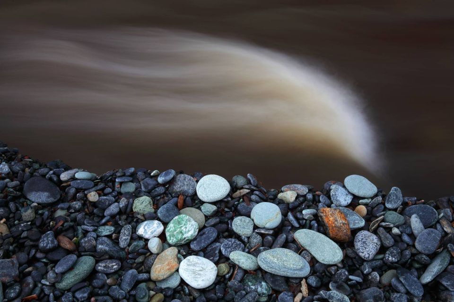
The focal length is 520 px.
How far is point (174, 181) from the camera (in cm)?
99.7
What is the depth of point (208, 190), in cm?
97.7
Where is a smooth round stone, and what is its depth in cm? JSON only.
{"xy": [283, 263], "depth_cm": 87.2}
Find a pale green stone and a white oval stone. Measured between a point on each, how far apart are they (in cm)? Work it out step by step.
Pale green stone: pixel (181, 230), depth ≈ 91.3 cm
White oval stone: pixel (197, 272), depth ≈ 87.1 cm
Offset in the image plane ≈ 7.0 cm
Depth offset = 91.3 − 87.1 = 4.2 cm
Total distance = √(offset in the image plane² + depth offset²) = √(7.0² + 4.2²) = 8.2 cm
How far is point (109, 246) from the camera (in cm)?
89.5
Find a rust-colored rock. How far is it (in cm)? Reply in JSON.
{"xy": [335, 224], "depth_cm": 91.9}
